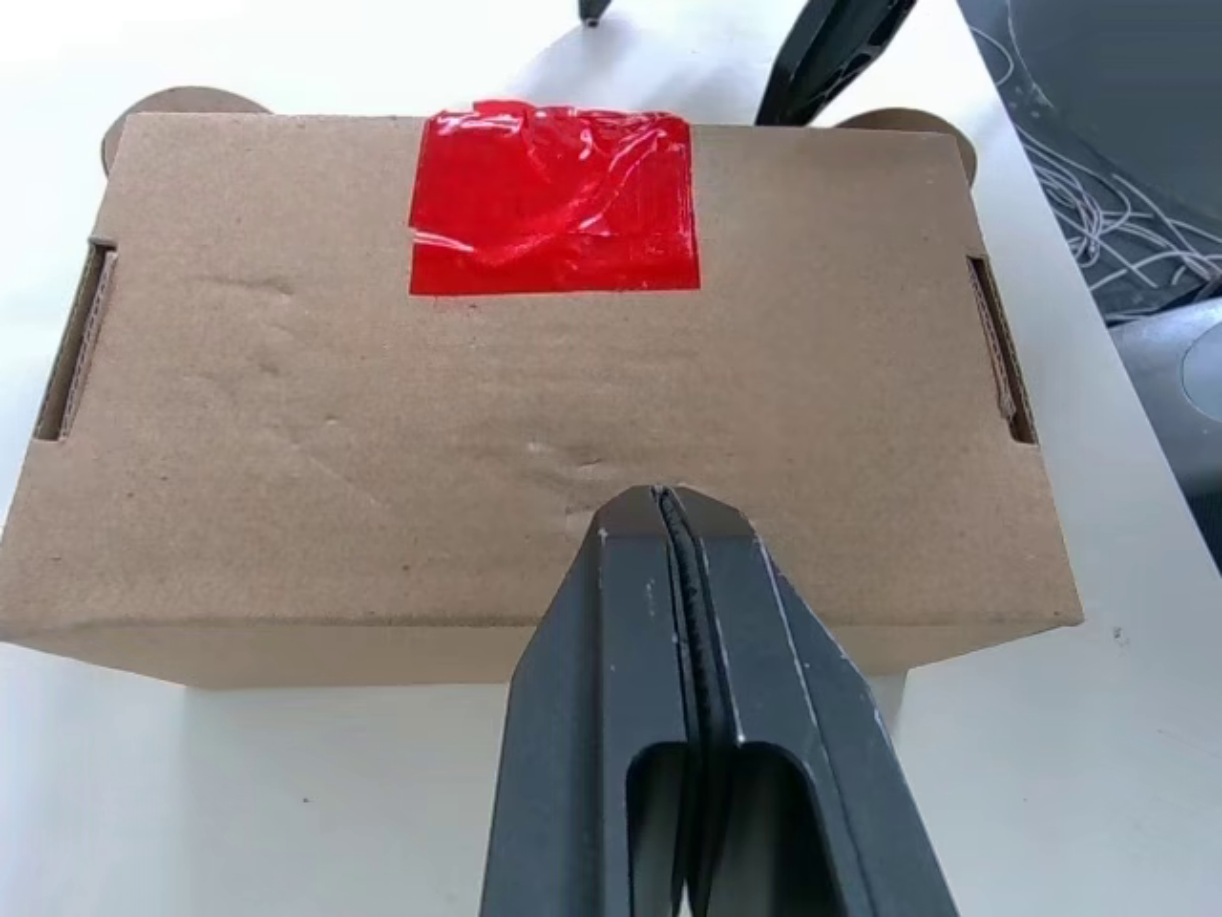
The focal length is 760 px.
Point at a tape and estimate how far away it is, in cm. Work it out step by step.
Location: (550, 201)
Edges: (413, 198), (692, 198)
Span in the image = 692 - 413 = 279 px
Actual span: about 4.7 cm
Depth = focal length * actual span / span in the image = 760 * 4.7 / 279 = 12.8 cm
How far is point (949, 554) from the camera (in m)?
0.107
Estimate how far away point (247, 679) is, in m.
0.135
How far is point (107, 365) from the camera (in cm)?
11.3
